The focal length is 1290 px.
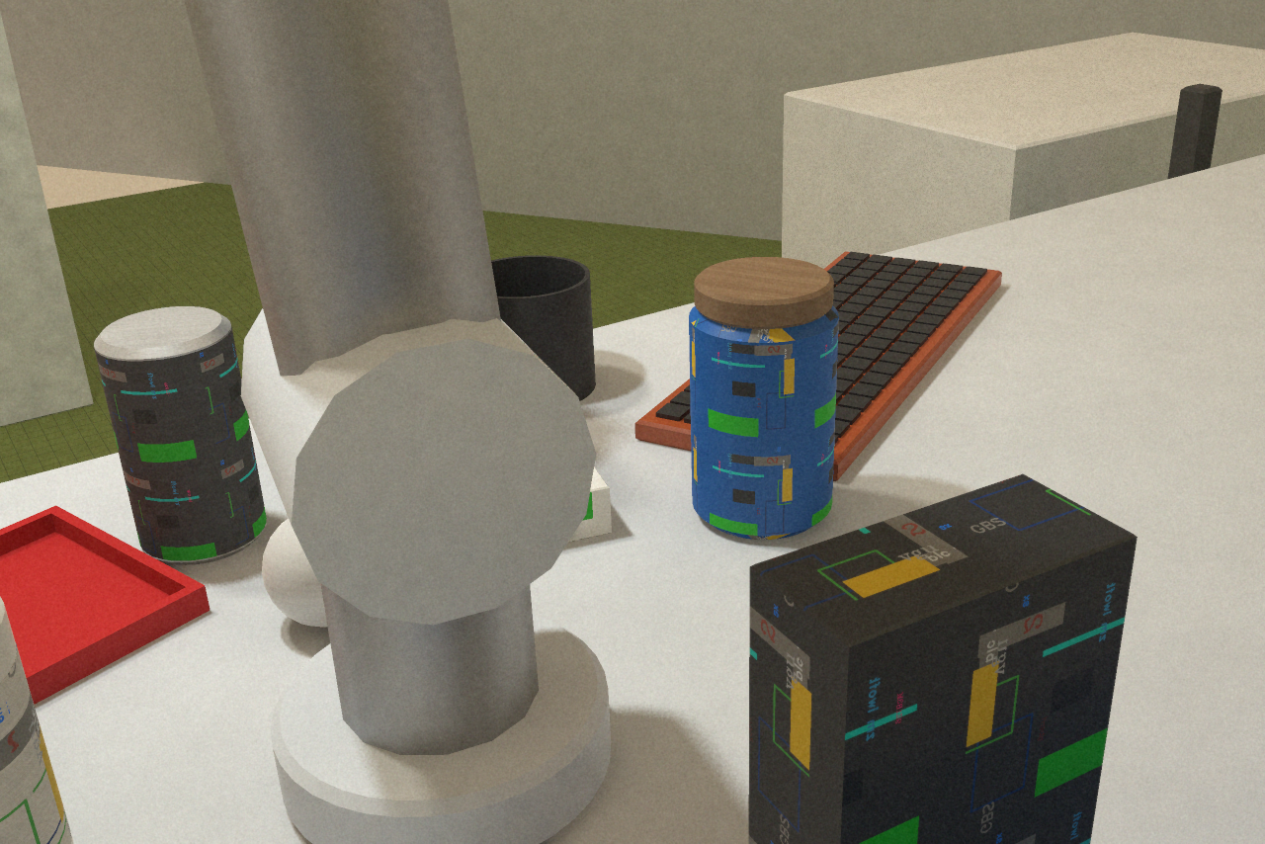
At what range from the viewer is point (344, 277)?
393 mm

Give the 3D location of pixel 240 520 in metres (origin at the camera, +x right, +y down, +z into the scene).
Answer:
(-0.205, 0.051, 0.671)

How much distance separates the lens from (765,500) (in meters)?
0.66

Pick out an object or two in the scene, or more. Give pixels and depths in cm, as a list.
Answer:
- jar [763,395]: 63.1 cm

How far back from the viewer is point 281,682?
576 mm

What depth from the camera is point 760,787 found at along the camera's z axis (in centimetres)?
35.5

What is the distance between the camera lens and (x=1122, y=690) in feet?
1.80

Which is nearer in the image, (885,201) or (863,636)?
(863,636)

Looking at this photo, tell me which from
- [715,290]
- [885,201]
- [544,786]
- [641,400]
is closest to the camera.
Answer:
[544,786]

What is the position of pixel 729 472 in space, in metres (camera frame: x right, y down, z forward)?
(0.050, 0.026, 0.655)

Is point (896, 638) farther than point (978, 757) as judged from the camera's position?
No

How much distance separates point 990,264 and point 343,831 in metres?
0.77

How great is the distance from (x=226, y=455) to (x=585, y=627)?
207mm

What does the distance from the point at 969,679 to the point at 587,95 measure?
4035 mm

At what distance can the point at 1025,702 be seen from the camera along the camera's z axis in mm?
339

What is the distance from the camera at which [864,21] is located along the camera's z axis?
3717 mm

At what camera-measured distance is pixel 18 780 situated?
0.43 meters

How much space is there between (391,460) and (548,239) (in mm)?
3860
